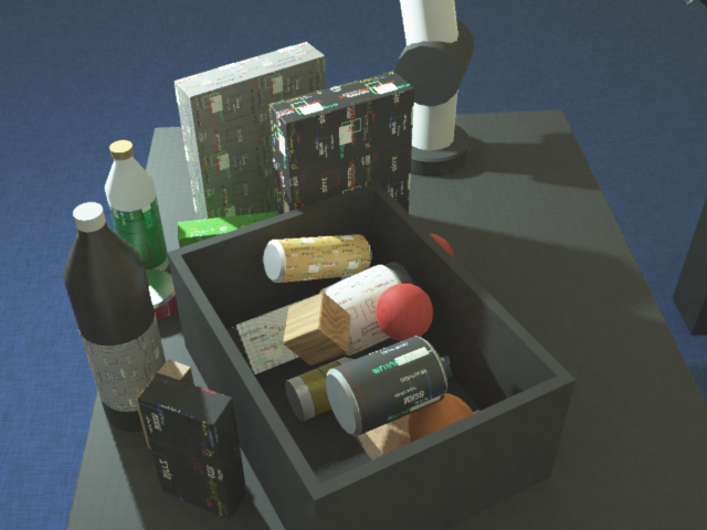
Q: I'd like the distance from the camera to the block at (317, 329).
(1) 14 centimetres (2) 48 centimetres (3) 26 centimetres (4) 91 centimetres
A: 4
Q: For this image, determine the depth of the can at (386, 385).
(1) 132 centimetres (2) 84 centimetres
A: 2
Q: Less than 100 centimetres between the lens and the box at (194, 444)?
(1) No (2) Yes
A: 2
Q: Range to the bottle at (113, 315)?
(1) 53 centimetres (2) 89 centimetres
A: 2
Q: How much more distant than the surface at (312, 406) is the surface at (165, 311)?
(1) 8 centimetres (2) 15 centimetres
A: 2
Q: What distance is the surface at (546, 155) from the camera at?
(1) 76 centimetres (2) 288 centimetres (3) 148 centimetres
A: 3
